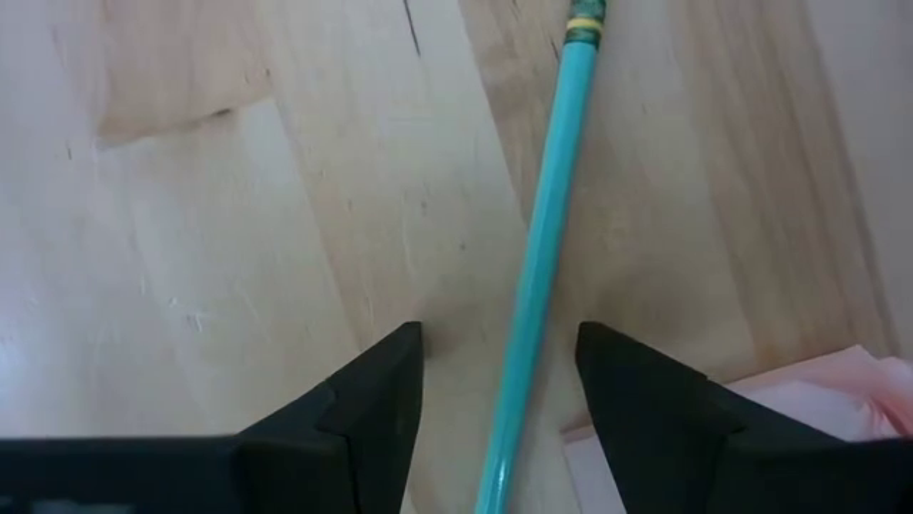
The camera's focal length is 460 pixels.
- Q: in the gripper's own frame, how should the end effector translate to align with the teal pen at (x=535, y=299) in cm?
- 0.5 centimeters right, then 1.5 centimeters up
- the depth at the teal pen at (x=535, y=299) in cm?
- 9.5 centimeters
